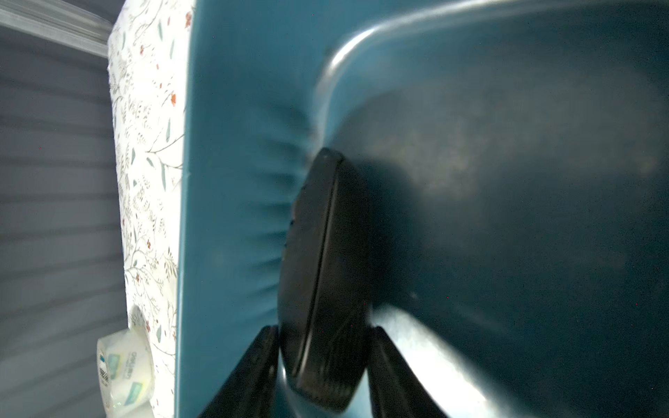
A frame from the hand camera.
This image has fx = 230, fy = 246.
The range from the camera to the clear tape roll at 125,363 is 13.2 in.
